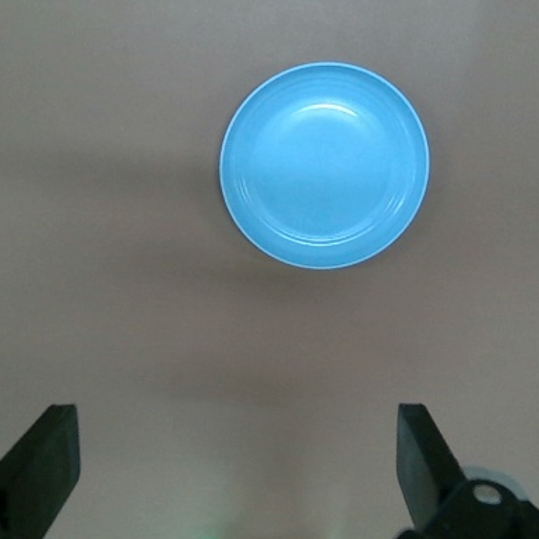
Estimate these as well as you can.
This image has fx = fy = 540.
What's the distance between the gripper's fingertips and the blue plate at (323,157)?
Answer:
roughly 38.4 cm
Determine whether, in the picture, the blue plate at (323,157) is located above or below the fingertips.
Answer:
above
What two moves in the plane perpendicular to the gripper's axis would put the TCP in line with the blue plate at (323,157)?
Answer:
right 5.8 cm; up 8.3 cm
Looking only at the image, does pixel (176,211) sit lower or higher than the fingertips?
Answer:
higher
